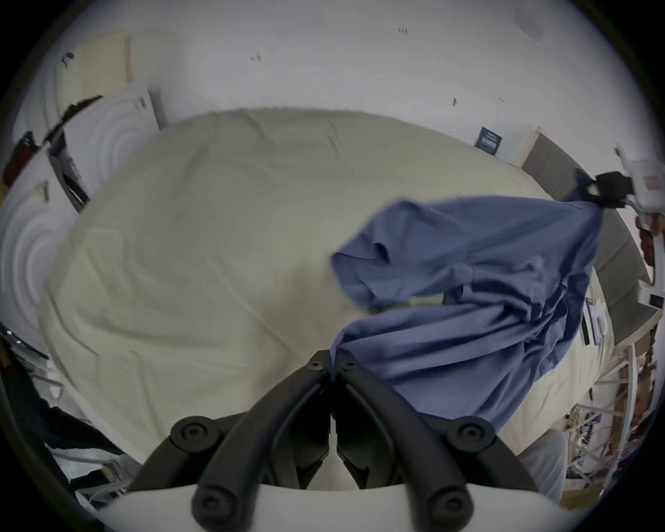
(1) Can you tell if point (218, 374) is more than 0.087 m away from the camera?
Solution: yes
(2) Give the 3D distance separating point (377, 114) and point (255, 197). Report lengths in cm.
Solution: Best guess: 86.2 cm.
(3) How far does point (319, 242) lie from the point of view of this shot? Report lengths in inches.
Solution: Looks like 9.8 in.
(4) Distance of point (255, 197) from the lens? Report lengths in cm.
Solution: I'd estimate 28.6 cm.
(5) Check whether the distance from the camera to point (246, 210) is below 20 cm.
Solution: no
